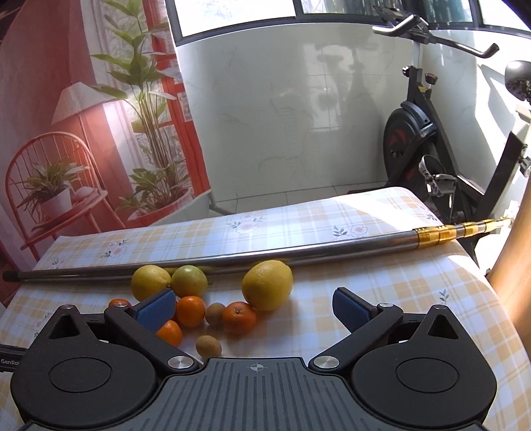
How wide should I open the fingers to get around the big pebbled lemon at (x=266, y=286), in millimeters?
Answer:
Something like 55 millimeters.
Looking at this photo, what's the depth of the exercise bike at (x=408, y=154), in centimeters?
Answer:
Somewhere near 86.3 centimeters.
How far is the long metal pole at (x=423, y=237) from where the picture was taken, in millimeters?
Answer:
285 millimeters from the camera.
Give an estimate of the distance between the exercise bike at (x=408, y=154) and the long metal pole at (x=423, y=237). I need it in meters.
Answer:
Best guess: 0.784 meters.
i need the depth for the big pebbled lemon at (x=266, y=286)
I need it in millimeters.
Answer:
255 millimeters, roughly.
